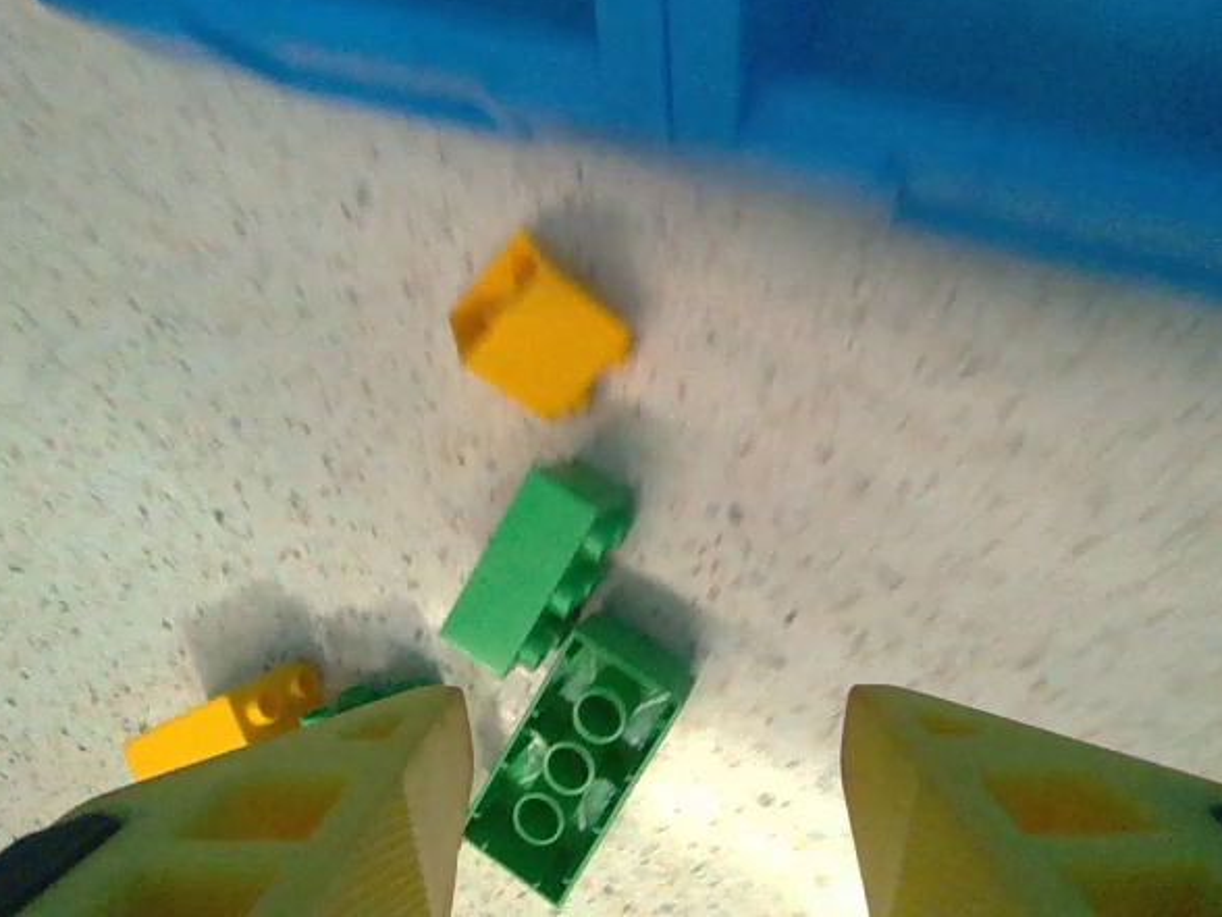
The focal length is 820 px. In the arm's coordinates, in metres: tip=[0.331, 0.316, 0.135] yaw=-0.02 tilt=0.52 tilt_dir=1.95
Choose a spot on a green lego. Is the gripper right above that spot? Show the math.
Green lego: pixel (578, 755)
Spot straight below the gripper: (754, 569)
Gap right in the picture ≈ -0.042 m
Gap up in the picture ≈ -0.044 m
Picture right, in the arm's axes = (cos(yaw), sin(yaw)) = (cos(-0.02), sin(-0.02)) = (1.000, -0.020)
Picture up, in the arm's axes = (-sin(yaw), cos(yaw)) = (0.020, 1.000)
Move = gap right × picture right + gap up × picture up = -0.042 × (1.000, -0.020) + (-0.044) × (0.020, 1.000) = (-0.043, -0.043) m
New position = tip + move = (0.331, 0.316) + (-0.043, -0.043) = (0.288, 0.273) m
Distance to move = √((-0.043)² + (-0.043)²) = 0.061 m
Lined up (within 0.02 m)? 0.061 ≥ 0.02, so no
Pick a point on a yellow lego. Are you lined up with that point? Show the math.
Yellow lego: pixel (537, 325)
Spot straight below the gripper: (754, 569)
Gap right in the picture ≈ -0.047 m
Gap up in the picture ≈ 0.060 m
Picture right, in the arm's axes = (cos(yaw), sin(yaw)) = (cos(-0.02), sin(-0.02)) = (1.000, -0.020)
Picture up, in the arm's axes = (-sin(yaw), cos(yaw)) = (0.020, 1.000)
Move = gap right × picture right + gap up × picture up = -0.047 × (1.000, -0.020) + 0.060 × (0.020, 1.000) = (-0.046, 0.061) m
New position = tip + move = (0.331, 0.316) + (-0.046, 0.061) = (0.285, 0.377) m
Distance to move = √((-0.046)² + 0.061²) = 0.076 m
Lined up (within 0.02 m)? 0.076 ≥ 0.02, so no
